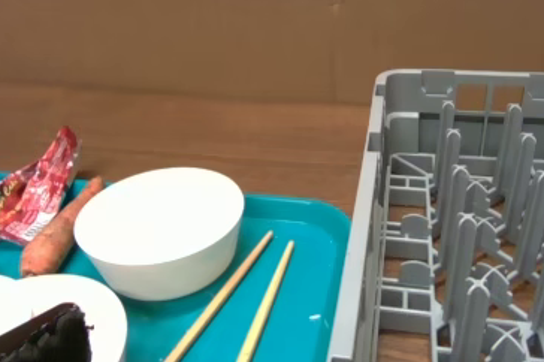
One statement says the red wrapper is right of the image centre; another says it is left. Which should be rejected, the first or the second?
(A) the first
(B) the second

A

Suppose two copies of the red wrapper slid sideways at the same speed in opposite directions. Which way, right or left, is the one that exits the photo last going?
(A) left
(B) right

B

